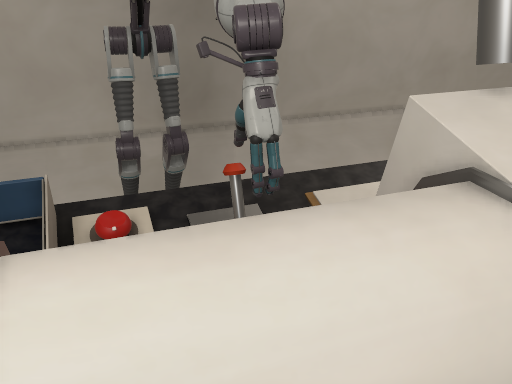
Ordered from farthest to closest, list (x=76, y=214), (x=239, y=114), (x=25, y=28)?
(x=25, y=28) > (x=76, y=214) > (x=239, y=114)

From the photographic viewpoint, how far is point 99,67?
258.5cm

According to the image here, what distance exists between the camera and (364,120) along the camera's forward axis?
333.8cm

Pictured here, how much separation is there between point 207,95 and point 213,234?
2.608 meters

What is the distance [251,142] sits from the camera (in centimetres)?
83.1

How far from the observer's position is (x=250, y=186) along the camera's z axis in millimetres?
1257

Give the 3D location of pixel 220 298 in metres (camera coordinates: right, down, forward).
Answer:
(-0.025, 0.076, 0.339)

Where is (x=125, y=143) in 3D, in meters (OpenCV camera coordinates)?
(-0.527, -0.196, 1.908)

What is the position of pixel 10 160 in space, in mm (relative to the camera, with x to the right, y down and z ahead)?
(-1348, -173, 2596)

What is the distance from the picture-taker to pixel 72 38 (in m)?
2.444

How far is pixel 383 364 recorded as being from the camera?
0.345m

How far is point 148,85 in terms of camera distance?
9.010ft

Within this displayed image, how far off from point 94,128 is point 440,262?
268.9 centimetres

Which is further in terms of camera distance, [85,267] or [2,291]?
[85,267]

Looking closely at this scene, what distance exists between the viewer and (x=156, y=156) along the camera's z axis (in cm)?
275.9

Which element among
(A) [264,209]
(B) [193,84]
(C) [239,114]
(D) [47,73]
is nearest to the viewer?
(C) [239,114]

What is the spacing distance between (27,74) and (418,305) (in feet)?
8.512

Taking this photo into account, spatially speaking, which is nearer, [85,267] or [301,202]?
[85,267]

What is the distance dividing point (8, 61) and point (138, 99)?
69.1 cm

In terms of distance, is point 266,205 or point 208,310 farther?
point 266,205

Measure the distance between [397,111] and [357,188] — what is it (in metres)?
2.422

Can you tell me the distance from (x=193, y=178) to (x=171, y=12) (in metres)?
0.897

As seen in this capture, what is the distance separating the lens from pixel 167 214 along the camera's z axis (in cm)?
114.1
